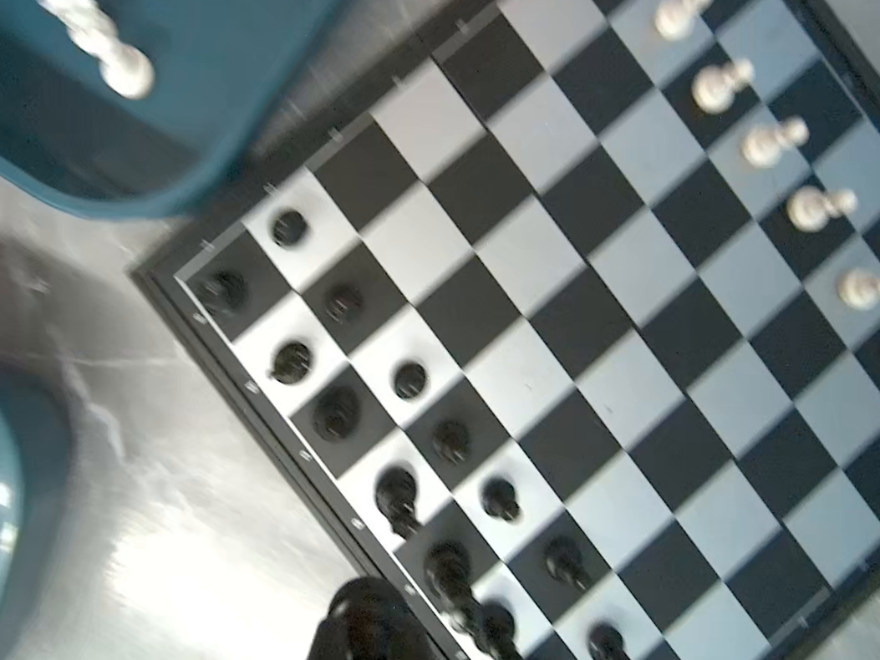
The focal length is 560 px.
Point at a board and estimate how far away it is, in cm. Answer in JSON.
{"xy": [546, 242], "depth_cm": 24.9}
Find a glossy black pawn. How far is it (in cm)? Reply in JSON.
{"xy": [607, 646], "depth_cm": 24.5}
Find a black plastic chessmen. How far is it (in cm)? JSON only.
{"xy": [289, 368], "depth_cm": 23.9}
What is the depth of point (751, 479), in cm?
25.3
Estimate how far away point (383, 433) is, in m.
0.243
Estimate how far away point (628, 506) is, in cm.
25.0
